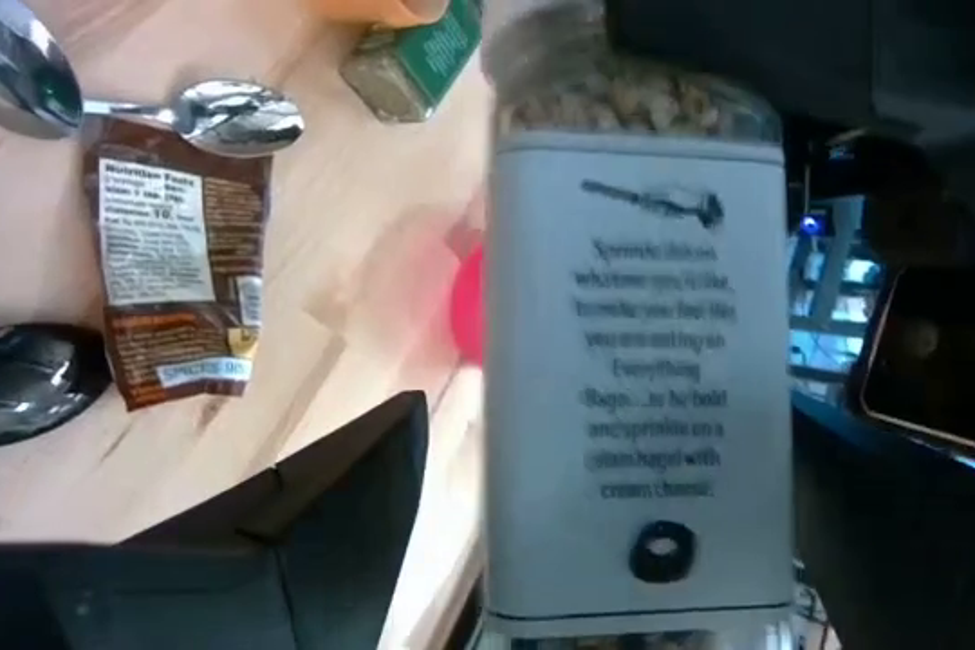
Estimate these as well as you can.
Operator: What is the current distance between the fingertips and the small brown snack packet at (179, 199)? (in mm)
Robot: 246 millimeters
